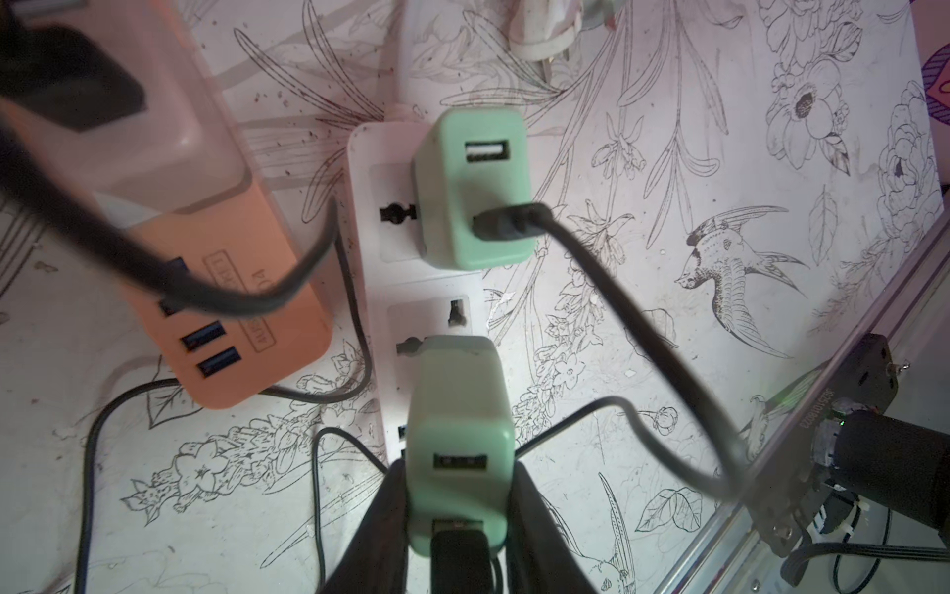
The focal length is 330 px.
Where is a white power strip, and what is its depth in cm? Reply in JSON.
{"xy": [417, 302], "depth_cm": 13.2}
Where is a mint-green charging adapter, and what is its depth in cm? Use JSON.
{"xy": [470, 162], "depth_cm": 8.7}
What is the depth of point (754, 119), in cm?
23.6
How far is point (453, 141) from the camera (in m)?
0.086
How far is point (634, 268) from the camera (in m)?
0.210
